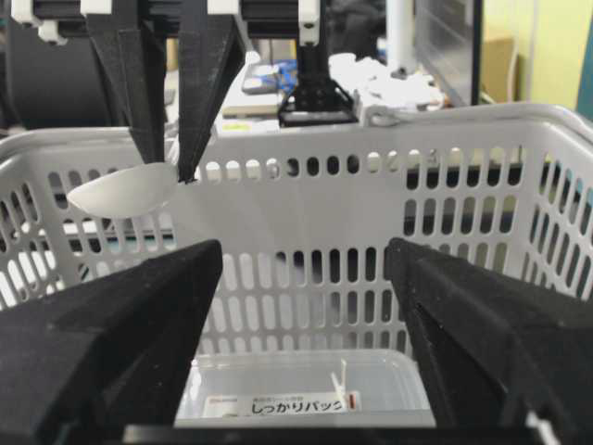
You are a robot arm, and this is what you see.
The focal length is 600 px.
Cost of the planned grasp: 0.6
Distance between the spot at pixel [154, 321] and the container near [305, 380] please
In mm, please. Answer in a sentence.

The real-world distance between the spot at pixel [154, 321] and the container near [305, 380] is approximately 329mm.

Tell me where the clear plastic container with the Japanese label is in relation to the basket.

The clear plastic container is inside the basket.

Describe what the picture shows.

A robot's wrist or gripper camera looks into a light grey slotted basket holding a labelled clear plastic container, with black gripper fingers near a white spoon-shaped object and a cluttered room behind.

Calculate the distance from the spot at pixel [234, 176] to the spot at pixel [267, 31]. In mm, please. Answer in a sentence.

The spot at pixel [267, 31] lies at a distance from the spot at pixel [234, 176] of about 123mm.

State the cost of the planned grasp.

0.6

